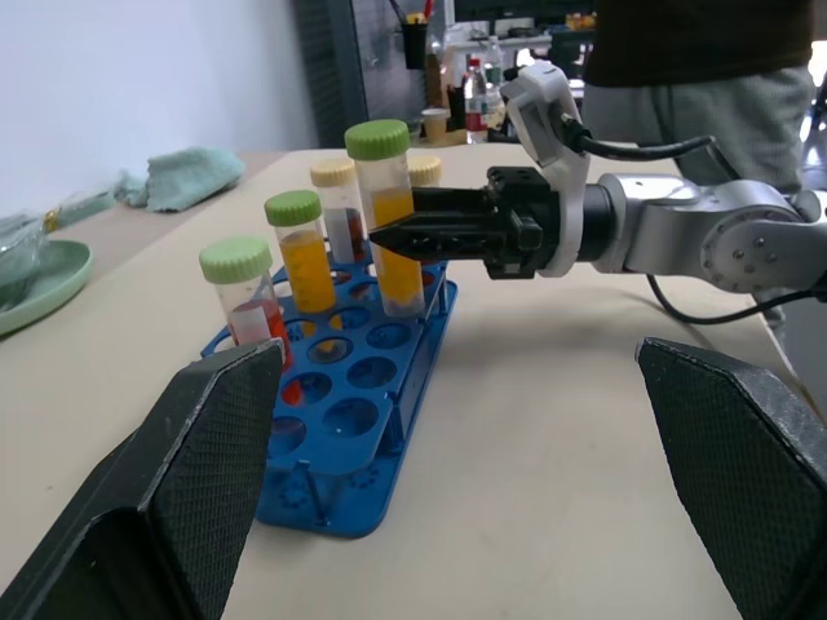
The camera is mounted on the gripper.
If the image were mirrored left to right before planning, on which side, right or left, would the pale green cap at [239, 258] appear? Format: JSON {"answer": "right"}
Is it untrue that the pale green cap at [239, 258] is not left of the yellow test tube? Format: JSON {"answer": "yes"}
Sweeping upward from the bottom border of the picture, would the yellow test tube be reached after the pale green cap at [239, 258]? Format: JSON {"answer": "yes"}
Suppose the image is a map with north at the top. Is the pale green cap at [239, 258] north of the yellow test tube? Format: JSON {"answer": "no"}
